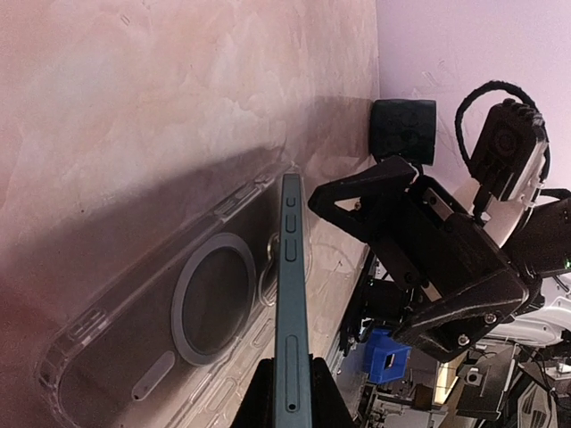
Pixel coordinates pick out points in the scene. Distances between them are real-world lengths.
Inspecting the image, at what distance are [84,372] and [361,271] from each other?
440 mm

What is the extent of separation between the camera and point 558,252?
0.176 m

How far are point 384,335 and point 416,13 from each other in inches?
27.26

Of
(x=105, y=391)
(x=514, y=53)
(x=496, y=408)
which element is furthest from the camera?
(x=496, y=408)

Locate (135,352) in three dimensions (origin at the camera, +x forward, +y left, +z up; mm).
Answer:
(85, 48, -44)

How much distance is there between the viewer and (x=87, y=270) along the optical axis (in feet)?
0.227

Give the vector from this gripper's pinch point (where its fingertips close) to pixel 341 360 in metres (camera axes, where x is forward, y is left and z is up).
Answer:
(0.309, -0.075, -0.153)

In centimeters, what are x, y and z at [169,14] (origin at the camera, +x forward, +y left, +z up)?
(7.9, 3.6, 6.2)

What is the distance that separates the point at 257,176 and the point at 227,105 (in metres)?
0.040

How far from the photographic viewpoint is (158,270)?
0.093 m

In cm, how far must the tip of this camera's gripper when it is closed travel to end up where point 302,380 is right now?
3.4

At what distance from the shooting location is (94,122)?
0.214 ft

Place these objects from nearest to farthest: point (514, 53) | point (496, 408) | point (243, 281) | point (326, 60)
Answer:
1. point (243, 281)
2. point (326, 60)
3. point (514, 53)
4. point (496, 408)

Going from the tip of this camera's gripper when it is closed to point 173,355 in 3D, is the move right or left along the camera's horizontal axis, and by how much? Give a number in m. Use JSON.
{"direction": "left", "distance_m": 0.043}

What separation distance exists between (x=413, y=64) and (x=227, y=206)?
1.606ft

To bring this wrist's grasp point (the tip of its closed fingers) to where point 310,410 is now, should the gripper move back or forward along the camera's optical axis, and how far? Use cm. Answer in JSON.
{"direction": "back", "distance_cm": 3.2}

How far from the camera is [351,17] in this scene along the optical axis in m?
0.264

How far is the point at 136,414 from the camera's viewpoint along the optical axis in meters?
0.085

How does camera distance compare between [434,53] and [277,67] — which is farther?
[434,53]

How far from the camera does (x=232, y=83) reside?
11.6 centimetres

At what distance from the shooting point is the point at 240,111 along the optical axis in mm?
124

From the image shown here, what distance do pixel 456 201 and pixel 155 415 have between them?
20.9 cm

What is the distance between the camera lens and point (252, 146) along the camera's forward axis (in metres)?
0.137

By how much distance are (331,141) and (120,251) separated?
197 millimetres

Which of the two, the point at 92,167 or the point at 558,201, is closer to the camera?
the point at 92,167

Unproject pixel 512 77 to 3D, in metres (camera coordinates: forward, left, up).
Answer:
(0.397, -0.378, 0.230)
